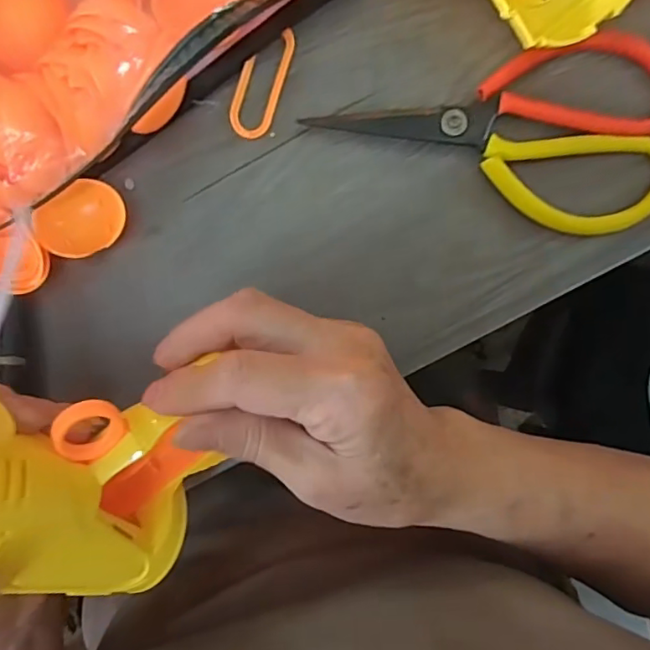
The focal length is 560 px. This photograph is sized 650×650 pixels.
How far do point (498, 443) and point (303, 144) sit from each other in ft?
0.56

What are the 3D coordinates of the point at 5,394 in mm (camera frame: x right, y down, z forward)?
(-112, 25, 184)

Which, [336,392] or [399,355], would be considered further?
[399,355]

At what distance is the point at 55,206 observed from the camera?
26.7 centimetres

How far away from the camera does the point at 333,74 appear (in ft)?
0.97

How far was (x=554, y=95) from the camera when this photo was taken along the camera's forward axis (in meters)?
0.30

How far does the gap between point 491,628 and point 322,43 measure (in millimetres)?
271

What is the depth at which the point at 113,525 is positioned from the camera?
0.629ft

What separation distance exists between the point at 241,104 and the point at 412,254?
11.2 centimetres

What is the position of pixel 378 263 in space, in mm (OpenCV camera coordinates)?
(26, -29, 296)

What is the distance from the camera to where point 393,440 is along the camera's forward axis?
18.3 cm

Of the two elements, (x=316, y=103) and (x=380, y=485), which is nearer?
(x=380, y=485)

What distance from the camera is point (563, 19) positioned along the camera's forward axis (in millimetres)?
297

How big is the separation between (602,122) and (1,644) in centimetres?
36.1

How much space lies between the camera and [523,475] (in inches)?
8.88

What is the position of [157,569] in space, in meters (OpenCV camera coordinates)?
(-0.067, 0.099, 0.208)

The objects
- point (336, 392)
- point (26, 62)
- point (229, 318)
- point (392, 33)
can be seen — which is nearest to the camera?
point (336, 392)

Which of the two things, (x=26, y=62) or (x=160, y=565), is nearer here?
(x=160, y=565)

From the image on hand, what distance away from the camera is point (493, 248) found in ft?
0.97

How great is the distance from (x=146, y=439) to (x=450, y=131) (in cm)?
20.4

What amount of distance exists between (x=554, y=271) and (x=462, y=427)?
11.3 centimetres

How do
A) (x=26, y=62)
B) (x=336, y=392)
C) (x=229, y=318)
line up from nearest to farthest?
(x=336, y=392), (x=229, y=318), (x=26, y=62)

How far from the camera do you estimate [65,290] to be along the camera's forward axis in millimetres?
281
